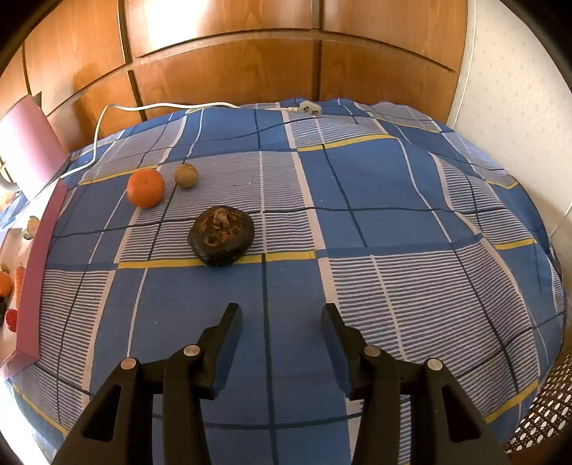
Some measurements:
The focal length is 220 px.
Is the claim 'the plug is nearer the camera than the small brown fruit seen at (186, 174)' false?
Yes

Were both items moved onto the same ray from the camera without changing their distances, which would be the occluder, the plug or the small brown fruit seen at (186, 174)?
The small brown fruit

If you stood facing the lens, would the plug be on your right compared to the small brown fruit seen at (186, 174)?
No

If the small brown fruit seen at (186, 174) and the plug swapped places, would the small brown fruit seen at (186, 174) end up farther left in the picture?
No

